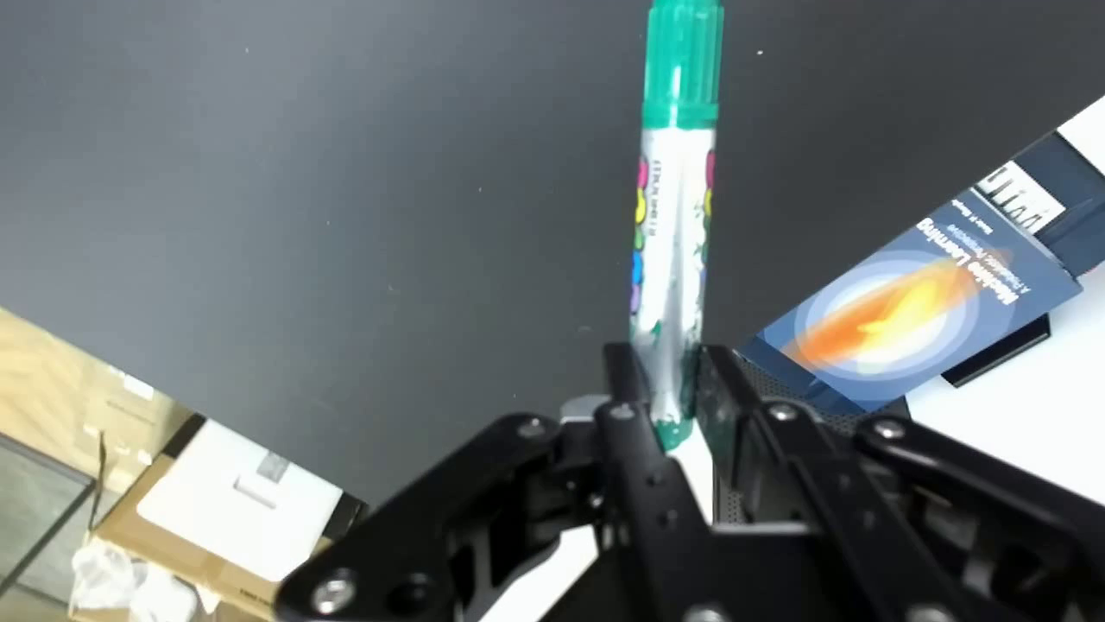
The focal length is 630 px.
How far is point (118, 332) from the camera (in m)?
0.533
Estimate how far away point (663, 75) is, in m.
0.146
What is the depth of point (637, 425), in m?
0.123
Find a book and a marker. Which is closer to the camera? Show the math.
Book: pixel (906, 303), depth ≈ 63.2 cm
Marker: pixel (676, 217), depth ≈ 15.2 cm
Compare the depths: 15.2 < 63.2
Closer: marker
